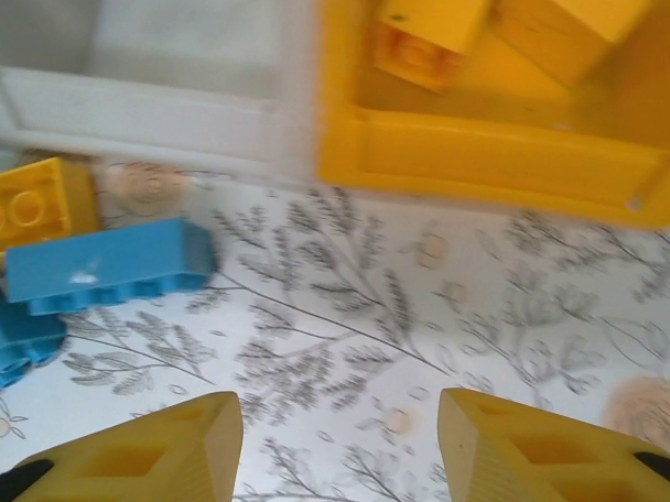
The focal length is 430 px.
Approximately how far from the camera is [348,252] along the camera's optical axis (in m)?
0.17

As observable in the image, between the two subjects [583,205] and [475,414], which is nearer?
[475,414]

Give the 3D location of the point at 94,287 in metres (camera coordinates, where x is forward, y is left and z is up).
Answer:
(0.145, 0.082, -0.013)

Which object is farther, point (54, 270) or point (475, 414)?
point (54, 270)

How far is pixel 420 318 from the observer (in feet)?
0.55

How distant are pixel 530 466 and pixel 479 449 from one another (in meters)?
0.01

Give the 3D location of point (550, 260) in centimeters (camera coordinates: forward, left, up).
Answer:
(16.8, -8.5, -0.4)

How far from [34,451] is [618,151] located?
9.35 inches

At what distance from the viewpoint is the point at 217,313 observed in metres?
0.17

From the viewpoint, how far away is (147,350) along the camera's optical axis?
17.3 cm

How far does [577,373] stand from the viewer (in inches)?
6.44

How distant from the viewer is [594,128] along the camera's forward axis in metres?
0.17

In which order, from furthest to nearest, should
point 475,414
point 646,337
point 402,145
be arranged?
point 646,337
point 402,145
point 475,414

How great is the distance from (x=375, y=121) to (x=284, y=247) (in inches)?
2.65

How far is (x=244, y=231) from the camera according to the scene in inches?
6.93

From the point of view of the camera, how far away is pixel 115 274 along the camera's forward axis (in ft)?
0.48

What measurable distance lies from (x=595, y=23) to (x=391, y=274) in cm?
11.1

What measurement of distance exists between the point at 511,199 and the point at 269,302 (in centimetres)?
9.8

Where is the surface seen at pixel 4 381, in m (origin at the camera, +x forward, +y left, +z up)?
(0.161, 0.125, -0.049)

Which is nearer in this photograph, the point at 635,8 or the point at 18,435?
the point at 635,8

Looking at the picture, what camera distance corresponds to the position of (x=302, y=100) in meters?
0.12

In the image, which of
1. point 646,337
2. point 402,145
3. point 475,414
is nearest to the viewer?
point 475,414

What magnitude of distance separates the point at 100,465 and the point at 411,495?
0.13 m
